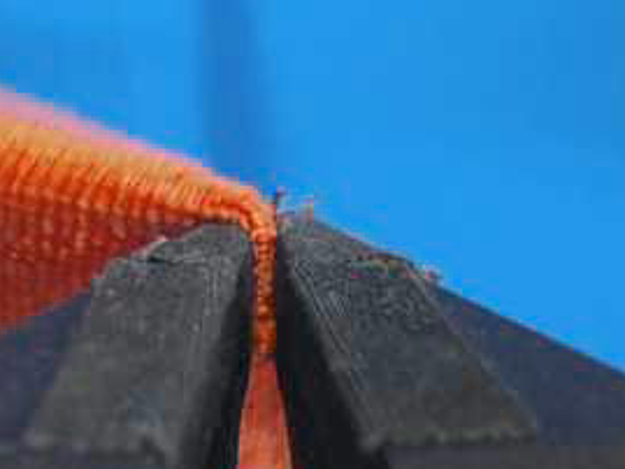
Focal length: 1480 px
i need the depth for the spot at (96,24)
330 mm
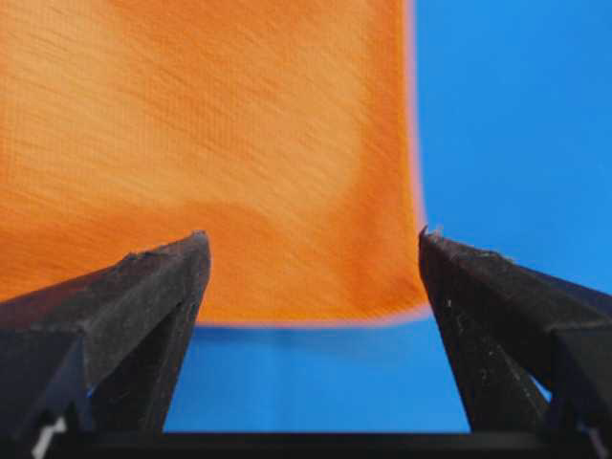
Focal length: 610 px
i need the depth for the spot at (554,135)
262 mm
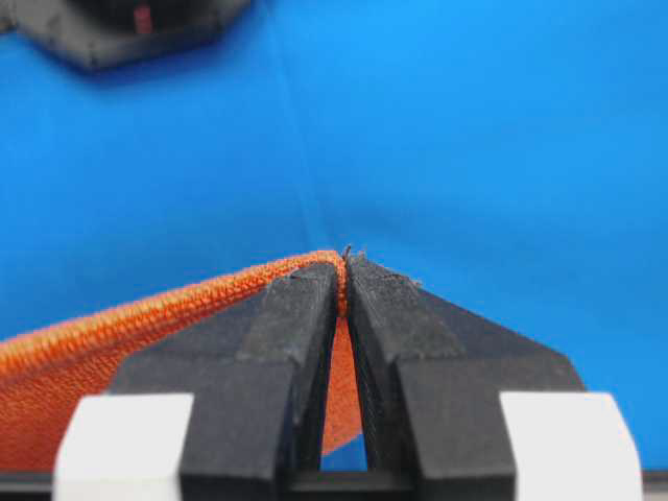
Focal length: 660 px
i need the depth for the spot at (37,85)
421 mm
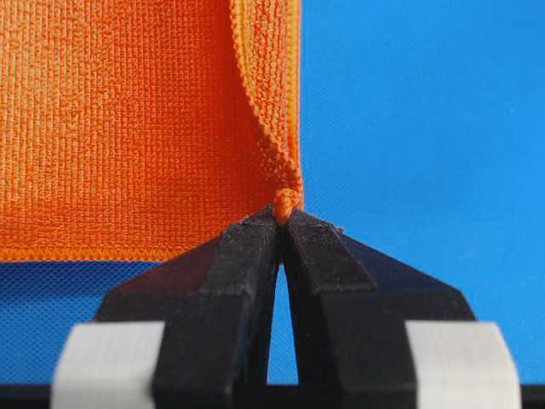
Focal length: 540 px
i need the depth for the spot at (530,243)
253 mm
